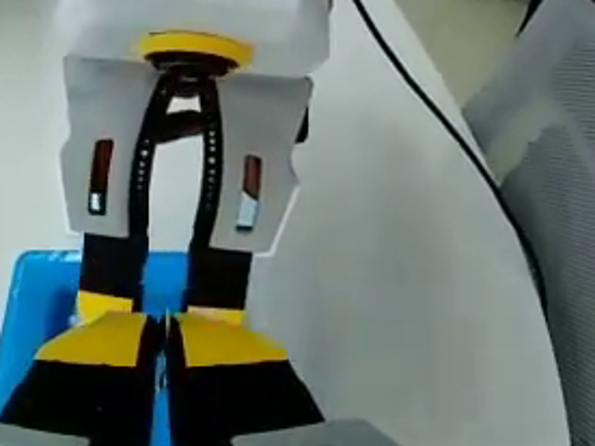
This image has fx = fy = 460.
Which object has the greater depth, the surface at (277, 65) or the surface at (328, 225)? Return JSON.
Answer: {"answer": "surface at (328, 225)"}
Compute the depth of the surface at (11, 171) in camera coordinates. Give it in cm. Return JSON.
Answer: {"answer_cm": 33.0}
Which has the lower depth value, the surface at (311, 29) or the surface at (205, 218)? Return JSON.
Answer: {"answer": "surface at (311, 29)"}
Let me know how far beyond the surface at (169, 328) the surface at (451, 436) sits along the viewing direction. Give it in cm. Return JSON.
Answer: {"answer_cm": 14.7}
